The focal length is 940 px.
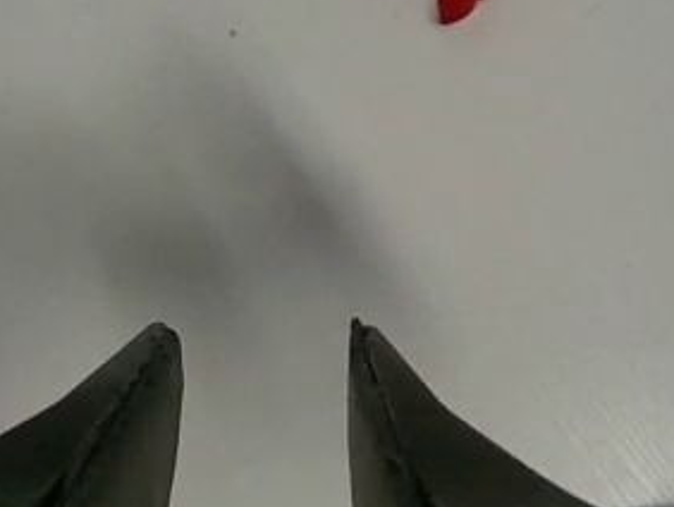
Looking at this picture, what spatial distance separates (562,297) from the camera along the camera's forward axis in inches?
17.03

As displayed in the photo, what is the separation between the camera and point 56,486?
0.083 m

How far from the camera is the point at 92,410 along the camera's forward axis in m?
0.105

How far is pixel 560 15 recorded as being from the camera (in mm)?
526

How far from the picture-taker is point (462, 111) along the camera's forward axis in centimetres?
50.5

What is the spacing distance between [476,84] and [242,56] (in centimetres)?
14.7

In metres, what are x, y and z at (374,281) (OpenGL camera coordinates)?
(0.018, -0.013, -0.461)

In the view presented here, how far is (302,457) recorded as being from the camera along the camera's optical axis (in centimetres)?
41.9

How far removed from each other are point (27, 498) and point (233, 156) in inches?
17.85

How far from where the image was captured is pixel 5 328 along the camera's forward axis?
49.8 cm

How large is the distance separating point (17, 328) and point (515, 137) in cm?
28.1

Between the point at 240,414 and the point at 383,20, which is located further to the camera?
the point at 383,20

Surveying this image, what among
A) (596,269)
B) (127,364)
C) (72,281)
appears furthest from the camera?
(72,281)

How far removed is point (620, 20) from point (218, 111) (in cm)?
23.1

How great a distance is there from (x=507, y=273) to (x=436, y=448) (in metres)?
0.357

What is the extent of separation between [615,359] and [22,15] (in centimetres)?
46.3

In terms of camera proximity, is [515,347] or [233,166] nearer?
[515,347]

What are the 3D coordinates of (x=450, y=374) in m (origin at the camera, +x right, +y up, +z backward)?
(0.051, -0.054, -0.425)

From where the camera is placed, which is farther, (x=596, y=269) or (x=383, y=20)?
(x=383, y=20)

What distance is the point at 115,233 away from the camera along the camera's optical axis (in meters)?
0.515

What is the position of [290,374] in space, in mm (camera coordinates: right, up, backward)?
(-22, -57, -443)

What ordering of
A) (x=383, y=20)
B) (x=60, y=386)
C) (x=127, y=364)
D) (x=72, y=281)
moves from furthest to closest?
(x=383, y=20)
(x=72, y=281)
(x=60, y=386)
(x=127, y=364)

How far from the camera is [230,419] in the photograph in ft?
1.435
